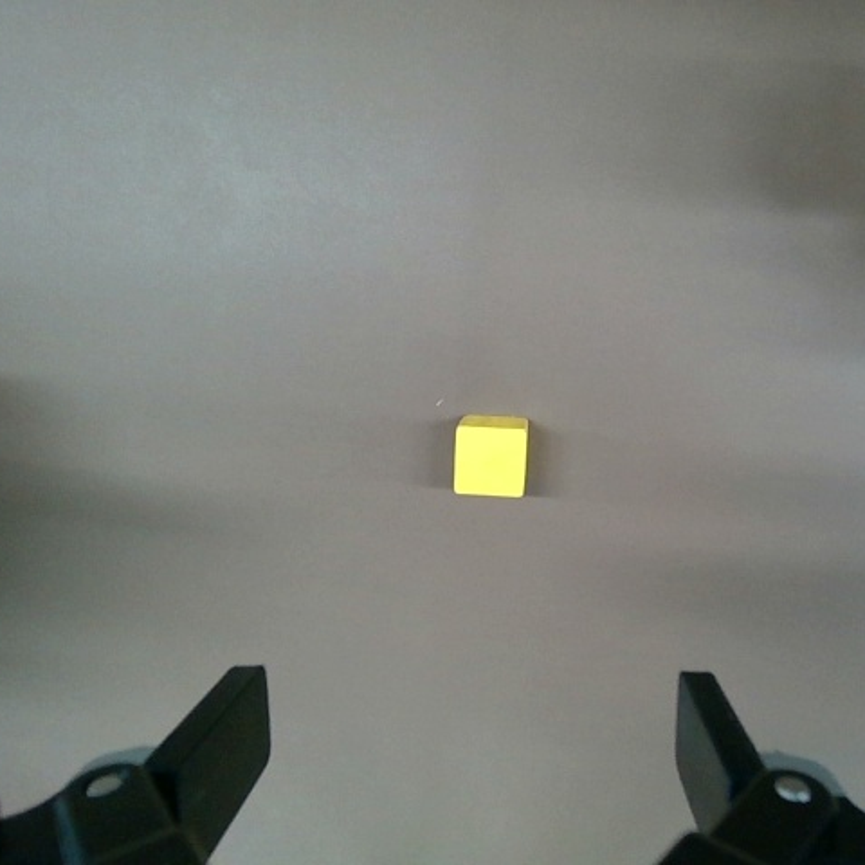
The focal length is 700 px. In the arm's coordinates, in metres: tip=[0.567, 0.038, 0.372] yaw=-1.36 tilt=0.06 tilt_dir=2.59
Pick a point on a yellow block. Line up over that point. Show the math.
Yellow block: pixel (491, 458)
Going straight down, the gripper lands at: (525, 446)
Gap right in the picture ≈ -0.023 m
Gap up in the picture ≈ -0.009 m
Picture right, in the arm's axes = (cos(yaw), sin(yaw)) = (cos(-1.36), sin(-1.36)) = (0.209, -0.978)
Picture up, in the arm's axes = (-sin(yaw), cos(yaw)) = (0.978, 0.209)
Move = gap right × picture right + gap up × picture up = -0.023 × (0.209, -0.978) + (-0.009) × (0.978, 0.209) = (-0.014, 0.021) m
New position = tip + move = (0.567, 0.038) + (-0.014, 0.021) = (0.553, 0.059) m
Length of the move = √((-0.014)² + 0.021²) = 0.025 m
Lined up to begin with (within 0.02 m)? 0.025 ≥ 0.02, so no
